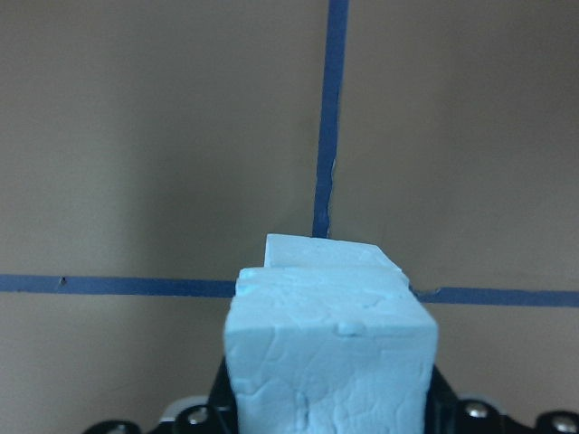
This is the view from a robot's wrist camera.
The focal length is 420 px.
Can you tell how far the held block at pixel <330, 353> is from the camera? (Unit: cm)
Approximately 12.5 centimeters.
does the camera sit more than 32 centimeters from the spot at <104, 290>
No
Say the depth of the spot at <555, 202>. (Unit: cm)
About 23.1 centimeters from the camera.
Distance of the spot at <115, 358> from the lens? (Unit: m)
I'd say 0.238 meters.
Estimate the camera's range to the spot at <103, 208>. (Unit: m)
The camera is 0.221 meters from the spot at <103, 208>.
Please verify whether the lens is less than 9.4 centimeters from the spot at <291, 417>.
No
